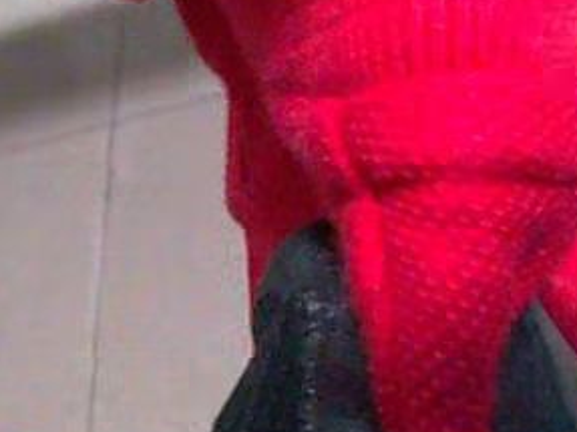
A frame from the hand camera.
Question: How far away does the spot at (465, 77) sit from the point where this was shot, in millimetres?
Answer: about 63 millimetres

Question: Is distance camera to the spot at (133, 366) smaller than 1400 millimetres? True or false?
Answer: true

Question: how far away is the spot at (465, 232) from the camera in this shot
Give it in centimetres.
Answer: about 6.0 centimetres

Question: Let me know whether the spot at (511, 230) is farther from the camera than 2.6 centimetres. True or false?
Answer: true

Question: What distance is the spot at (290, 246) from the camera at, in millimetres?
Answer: about 80 millimetres

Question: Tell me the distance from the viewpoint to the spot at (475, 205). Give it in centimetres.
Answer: about 6.0 centimetres

